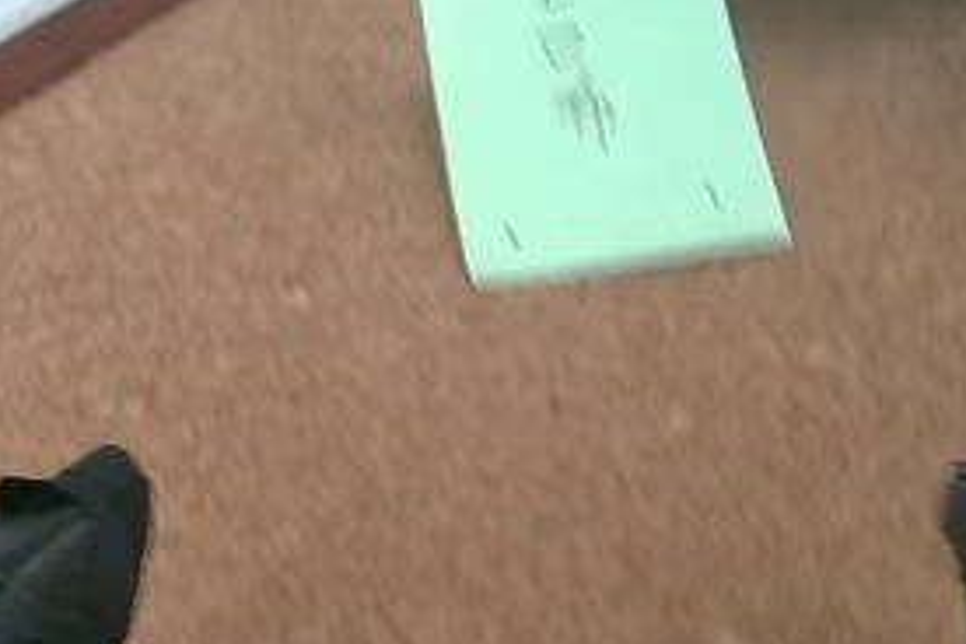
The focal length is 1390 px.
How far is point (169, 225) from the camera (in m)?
0.224
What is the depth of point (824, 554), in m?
0.171
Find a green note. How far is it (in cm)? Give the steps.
Location: (600, 134)
Endpoints: (437, 86), (733, 35)
Size in pixels = √((733 − 437)² + (86 − 35)²) = 300 px
Real size ≈ 4.8 cm
Depth = focal length × real size ÷ size in pixels = 1390 × 4.8 ÷ 300 = 22.2 cm
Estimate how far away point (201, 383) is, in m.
0.197
